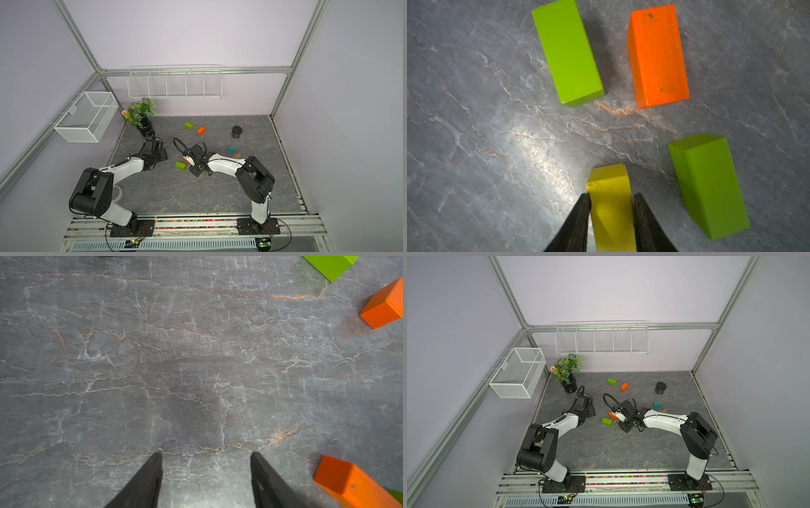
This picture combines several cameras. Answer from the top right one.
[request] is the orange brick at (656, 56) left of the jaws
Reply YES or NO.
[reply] NO
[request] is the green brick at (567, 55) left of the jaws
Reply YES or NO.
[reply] YES
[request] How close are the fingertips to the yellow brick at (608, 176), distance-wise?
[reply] Around 1.7 cm to the yellow brick at (608, 176).
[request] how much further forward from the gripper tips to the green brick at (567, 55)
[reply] The green brick at (567, 55) is 3.8 cm ahead.
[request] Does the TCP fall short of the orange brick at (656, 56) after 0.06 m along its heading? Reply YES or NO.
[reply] NO
